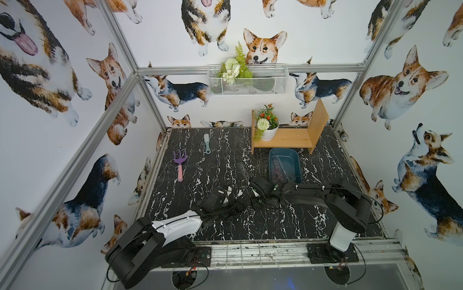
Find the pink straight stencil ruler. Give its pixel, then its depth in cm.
(278, 175), 99.8 cm
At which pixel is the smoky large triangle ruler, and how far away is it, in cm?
(280, 174), 99.8 cm
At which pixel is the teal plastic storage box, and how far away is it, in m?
(285, 163), 1.056 m
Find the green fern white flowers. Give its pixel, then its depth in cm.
(233, 68), 80.5 cm
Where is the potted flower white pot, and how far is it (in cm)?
(267, 123), 93.4 cm
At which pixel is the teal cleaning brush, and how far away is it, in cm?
(206, 135), 118.1 cm
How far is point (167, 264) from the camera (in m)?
0.733
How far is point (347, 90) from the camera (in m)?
1.076
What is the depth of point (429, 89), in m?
0.653
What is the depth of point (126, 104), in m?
0.866
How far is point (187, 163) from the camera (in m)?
1.058
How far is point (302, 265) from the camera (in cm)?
73.5
